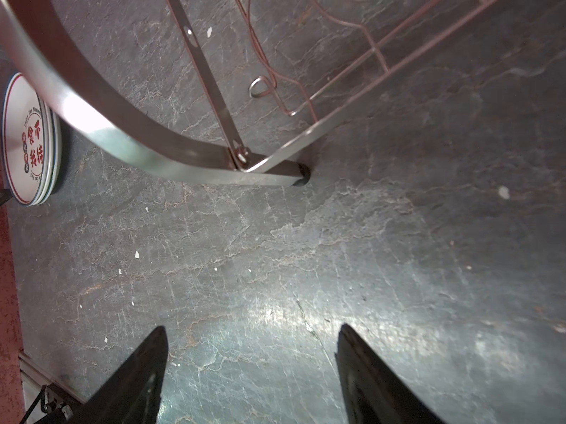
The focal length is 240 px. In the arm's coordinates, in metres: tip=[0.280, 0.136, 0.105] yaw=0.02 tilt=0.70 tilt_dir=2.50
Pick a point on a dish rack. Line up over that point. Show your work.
Dish rack: pixel (39, 46)
Spot straight below the gripper: (322, 276)
Gap right in the image ≈ -0.026 m
Gap up in the image ≈ 0.090 m
Image right, in the arm's axes = (cos(yaw), sin(yaw)) = (cos(0.02), sin(0.02)) = (1.000, 0.020)
Image up, in the arm's axes = (-sin(yaw), cos(yaw)) = (-0.020, 1.000)
Move = gap right × image right + gap up × image up = -0.026 × (1.000, 0.020) + 0.090 × (-0.020, 1.000) = (-0.028, 0.089) m
Target = tip + move = (0.280, 0.136) + (-0.028, 0.089) = (0.252, 0.225) m
Distance to move = √((-0.028)² + 0.089²) = 0.093 m
Already lined up (within 0.02 m)? 0.093 ≥ 0.02, so no
